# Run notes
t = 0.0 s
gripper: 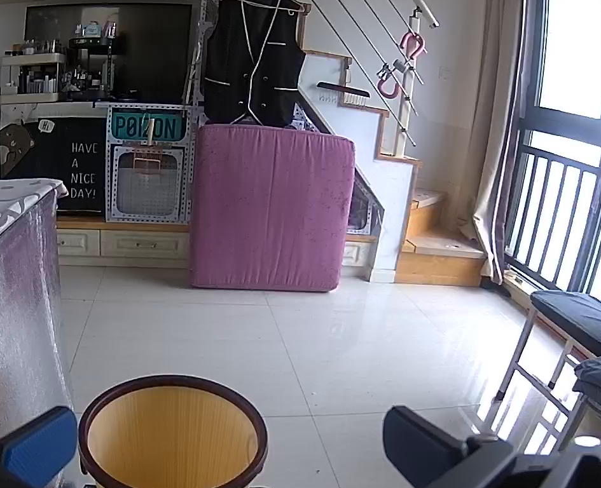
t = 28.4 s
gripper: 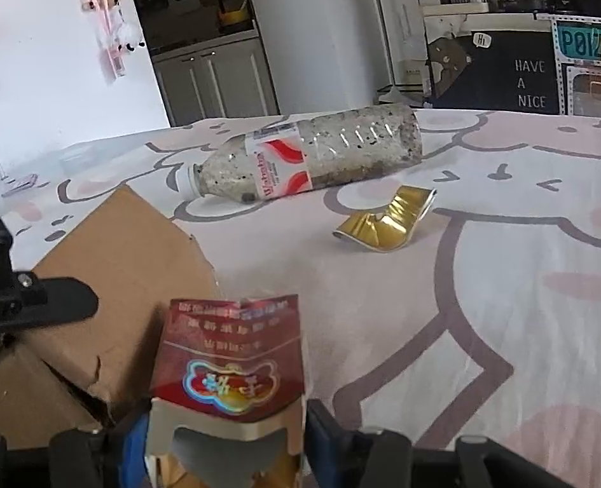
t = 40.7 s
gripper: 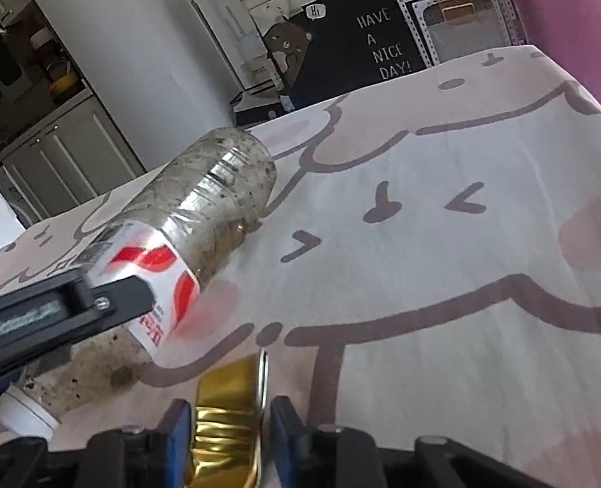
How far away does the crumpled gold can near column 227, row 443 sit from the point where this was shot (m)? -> That's 0.12 m.
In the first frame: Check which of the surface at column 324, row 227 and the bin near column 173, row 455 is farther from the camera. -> The surface at column 324, row 227 is further.
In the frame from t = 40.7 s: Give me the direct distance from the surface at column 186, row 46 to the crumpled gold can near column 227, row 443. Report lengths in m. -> Just about 2.27 m.
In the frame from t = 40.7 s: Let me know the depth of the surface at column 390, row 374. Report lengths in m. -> The camera is 0.16 m from the surface at column 390, row 374.
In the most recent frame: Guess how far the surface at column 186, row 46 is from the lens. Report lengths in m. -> Estimated at 2.09 m.
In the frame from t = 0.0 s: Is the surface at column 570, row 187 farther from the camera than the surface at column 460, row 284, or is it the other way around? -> Farther: the surface at column 460, row 284
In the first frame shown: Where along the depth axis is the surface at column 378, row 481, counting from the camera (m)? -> Roughly 1.18 m.
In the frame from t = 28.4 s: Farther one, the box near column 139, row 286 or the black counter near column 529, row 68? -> The black counter is deeper.
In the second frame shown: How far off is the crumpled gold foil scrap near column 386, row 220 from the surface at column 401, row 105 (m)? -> I get 0.16 m.
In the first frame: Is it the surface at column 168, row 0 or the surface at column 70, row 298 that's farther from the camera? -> The surface at column 168, row 0 sits farther back.
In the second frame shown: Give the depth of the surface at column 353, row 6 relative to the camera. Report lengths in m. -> Estimated at 2.21 m.
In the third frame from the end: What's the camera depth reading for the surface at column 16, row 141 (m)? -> Looks like 2.05 m.
